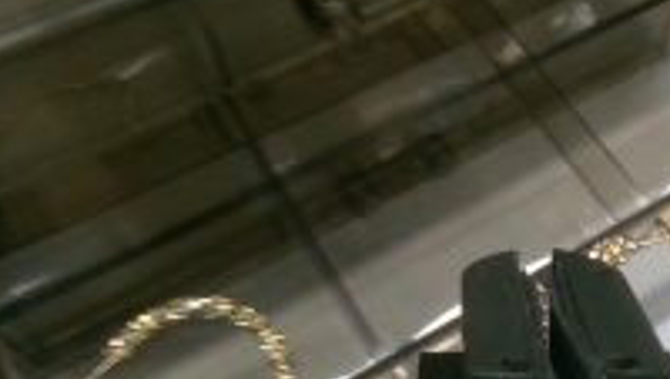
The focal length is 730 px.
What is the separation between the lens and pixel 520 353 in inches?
2.97

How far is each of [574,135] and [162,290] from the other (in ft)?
0.450

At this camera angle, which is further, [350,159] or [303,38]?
[350,159]

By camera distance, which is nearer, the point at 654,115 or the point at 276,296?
the point at 276,296

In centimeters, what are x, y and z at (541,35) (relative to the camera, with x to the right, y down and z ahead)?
(5.8, -4.4, 20.5)

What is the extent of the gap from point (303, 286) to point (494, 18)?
0.304ft

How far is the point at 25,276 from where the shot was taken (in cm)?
18.4

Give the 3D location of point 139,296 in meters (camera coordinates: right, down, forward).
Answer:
(-0.052, 0.030, 0.208)

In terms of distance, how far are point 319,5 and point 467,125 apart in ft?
0.271

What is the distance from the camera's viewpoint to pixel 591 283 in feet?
0.282

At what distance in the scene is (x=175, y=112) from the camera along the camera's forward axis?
0.532ft

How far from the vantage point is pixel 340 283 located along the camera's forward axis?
216 mm

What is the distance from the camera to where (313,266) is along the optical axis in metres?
0.220

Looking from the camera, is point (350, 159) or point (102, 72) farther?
point (350, 159)

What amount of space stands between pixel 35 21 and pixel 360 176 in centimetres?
9.9

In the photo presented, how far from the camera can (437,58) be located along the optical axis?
0.194 metres

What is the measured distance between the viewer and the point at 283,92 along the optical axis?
18.0cm

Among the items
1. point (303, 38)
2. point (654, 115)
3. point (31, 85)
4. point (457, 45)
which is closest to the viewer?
point (31, 85)

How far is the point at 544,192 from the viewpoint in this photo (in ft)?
0.742

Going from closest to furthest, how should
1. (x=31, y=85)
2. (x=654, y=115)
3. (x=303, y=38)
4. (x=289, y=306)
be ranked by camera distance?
(x=31, y=85) < (x=303, y=38) < (x=289, y=306) < (x=654, y=115)

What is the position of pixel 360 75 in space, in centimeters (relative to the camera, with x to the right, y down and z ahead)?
(0.7, -2.8, 18.6)

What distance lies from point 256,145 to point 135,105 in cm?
4.0

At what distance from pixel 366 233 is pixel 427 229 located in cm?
1.8
